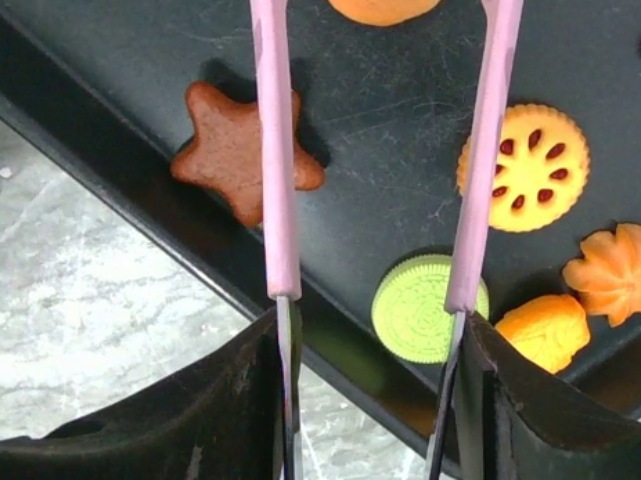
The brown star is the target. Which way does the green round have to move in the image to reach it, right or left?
Left
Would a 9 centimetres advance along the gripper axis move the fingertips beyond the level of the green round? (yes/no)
Yes
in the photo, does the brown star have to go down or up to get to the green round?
Down
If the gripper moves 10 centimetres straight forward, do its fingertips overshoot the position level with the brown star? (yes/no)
Yes
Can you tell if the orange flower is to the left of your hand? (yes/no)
No
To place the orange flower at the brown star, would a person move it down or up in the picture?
Up
